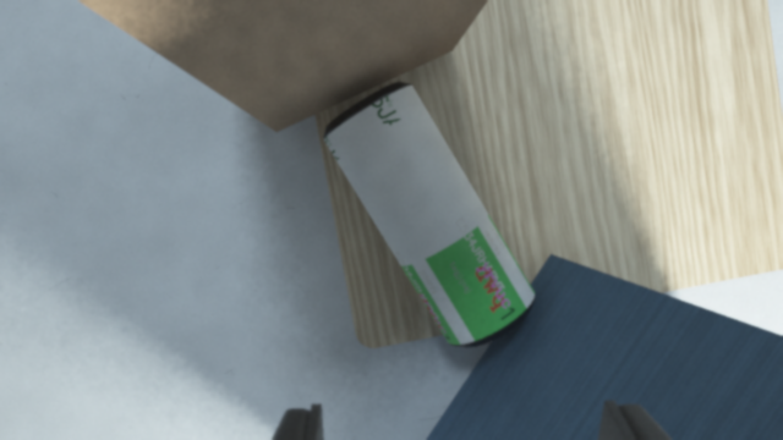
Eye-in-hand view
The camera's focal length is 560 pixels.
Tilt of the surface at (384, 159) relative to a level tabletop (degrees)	15
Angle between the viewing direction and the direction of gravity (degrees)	5
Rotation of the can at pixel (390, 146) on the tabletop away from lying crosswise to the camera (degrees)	59
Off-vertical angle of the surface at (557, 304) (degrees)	0
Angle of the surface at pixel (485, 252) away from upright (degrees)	63
